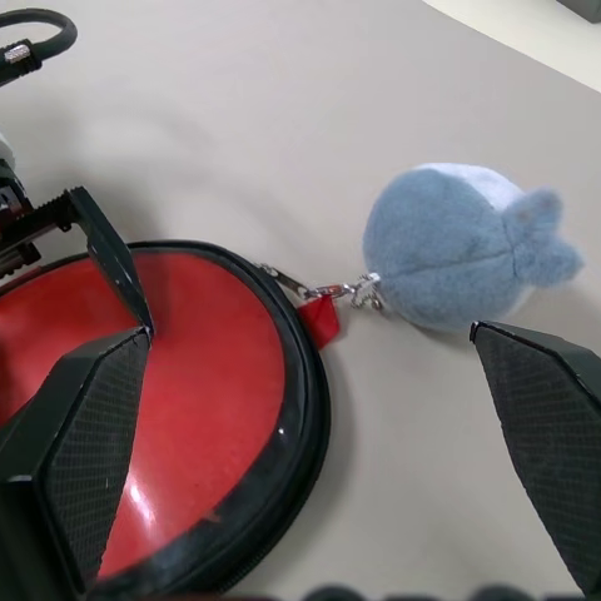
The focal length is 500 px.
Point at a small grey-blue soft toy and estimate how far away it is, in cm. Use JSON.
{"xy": [460, 244], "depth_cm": 18.0}
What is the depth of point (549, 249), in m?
0.17
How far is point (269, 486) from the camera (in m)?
0.17
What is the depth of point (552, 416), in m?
0.08
